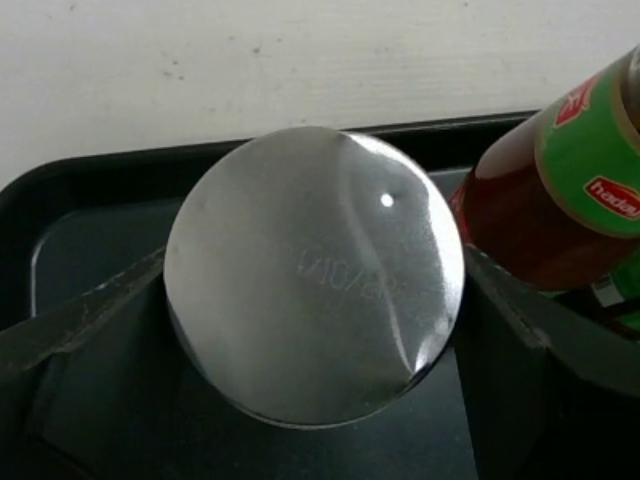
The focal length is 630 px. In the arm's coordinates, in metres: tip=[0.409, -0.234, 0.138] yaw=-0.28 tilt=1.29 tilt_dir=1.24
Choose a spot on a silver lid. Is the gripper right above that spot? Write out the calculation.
Silver lid: at (303, 221)
Going straight down, the gripper lands at: (320, 259)
Error right in the image ≈ -0.008 m
Error up in the image ≈ -0.002 m
Image right, in the arm's axes = (cos(yaw), sin(yaw)) = (cos(-0.28), sin(-0.28)) = (0.961, -0.276)
Image up, in the arm's axes = (-sin(yaw), cos(yaw)) = (0.276, 0.961)
Move = error right × image right + error up × image up = -0.008 × (0.961, -0.276) + (-0.002) × (0.276, 0.961) = (-0.008, 0.000) m
Goal = tip + move = (0.409, -0.234) + (-0.008, 0.000) = (0.401, -0.234) m
Length of the move = √((-0.008)² + 0.000²) = 0.008 m
Lined up (within 0.02 m)? 0.008 < 0.02, so yes
